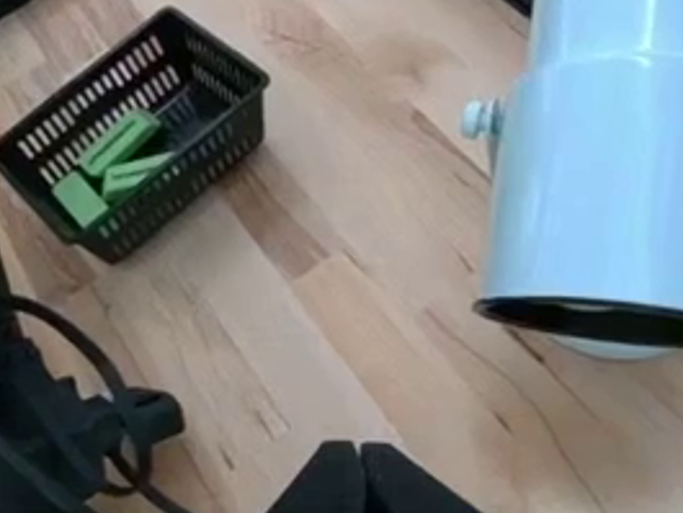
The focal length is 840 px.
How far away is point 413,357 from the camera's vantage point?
0.447 metres

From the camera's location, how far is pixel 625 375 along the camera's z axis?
42.0 centimetres

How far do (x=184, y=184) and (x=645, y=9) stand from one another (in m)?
0.284

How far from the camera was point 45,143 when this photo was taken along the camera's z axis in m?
0.537

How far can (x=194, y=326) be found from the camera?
48.4 centimetres

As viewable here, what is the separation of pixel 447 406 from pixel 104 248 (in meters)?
0.223

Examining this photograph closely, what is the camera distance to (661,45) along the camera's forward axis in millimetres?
313

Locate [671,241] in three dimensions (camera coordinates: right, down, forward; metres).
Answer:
(0.113, -0.005, 0.297)

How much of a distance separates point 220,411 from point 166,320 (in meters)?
0.072

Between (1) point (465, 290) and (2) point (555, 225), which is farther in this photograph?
(1) point (465, 290)

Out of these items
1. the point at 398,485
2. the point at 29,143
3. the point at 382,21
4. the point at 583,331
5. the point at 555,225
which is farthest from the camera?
the point at 382,21

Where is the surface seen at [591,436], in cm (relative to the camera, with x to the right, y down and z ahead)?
(12.0, 8.8, 40.7)

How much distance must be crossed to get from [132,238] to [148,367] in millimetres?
84

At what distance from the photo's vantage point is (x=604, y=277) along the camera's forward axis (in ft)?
0.979

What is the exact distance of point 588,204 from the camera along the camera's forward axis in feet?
1.008

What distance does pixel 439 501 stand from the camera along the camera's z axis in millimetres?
84

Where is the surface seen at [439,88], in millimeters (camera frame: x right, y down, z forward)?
(61, -105, 546)

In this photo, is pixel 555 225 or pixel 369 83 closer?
pixel 555 225

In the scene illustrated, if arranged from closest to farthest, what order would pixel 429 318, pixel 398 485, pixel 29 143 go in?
pixel 398 485 < pixel 429 318 < pixel 29 143

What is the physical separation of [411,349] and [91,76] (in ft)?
0.896

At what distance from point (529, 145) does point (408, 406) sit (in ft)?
0.539

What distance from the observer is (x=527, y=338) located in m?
0.441

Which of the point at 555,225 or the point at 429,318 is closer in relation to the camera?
the point at 555,225
